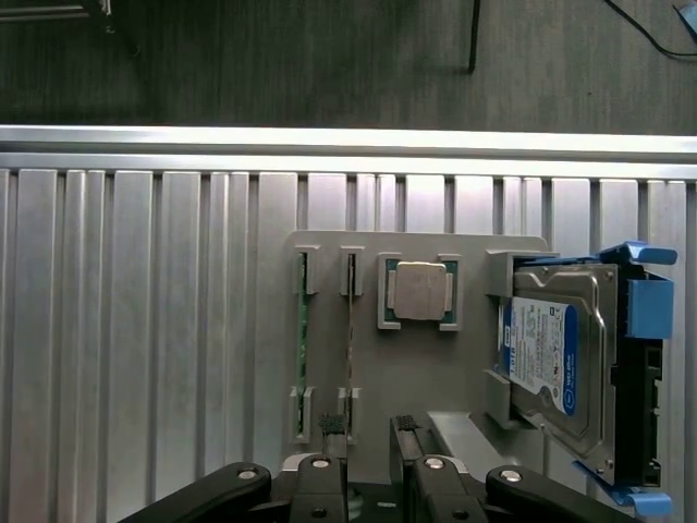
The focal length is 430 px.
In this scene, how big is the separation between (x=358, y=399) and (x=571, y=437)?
0.485 feet

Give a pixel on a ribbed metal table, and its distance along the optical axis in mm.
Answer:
[131, 327], 346 mm

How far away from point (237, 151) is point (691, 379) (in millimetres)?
417

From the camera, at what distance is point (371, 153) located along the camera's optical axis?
352 millimetres

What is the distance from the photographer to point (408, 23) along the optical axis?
1215 mm

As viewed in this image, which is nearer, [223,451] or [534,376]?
[534,376]

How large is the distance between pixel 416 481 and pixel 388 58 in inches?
50.49

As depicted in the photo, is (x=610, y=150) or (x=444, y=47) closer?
(x=610, y=150)

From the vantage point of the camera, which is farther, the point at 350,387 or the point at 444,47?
the point at 444,47

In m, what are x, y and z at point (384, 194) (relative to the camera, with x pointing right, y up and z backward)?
(0.030, 0.059, -0.350)

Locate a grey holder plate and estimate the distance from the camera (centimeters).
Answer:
(370,366), 33.8 centimeters

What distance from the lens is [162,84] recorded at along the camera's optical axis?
1183 mm

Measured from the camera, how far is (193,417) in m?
0.345

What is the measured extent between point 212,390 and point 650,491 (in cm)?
29.0

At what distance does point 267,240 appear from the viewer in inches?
13.66

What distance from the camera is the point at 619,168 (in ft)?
1.148

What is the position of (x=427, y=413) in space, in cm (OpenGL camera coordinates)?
(6.3, -11.6, -33.8)

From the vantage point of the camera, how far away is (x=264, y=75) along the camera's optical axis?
3.912 feet

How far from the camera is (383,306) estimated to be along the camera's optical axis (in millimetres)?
329
